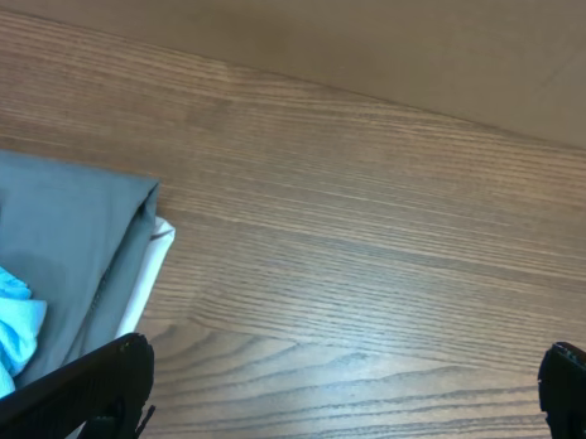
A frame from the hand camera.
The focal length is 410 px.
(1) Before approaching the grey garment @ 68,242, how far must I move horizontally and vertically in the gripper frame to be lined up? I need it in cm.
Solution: It's 16.5 cm to the left and 4.8 cm down in the gripper's frame.
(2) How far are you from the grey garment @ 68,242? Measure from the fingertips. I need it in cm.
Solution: 21.9 cm from the fingertips.
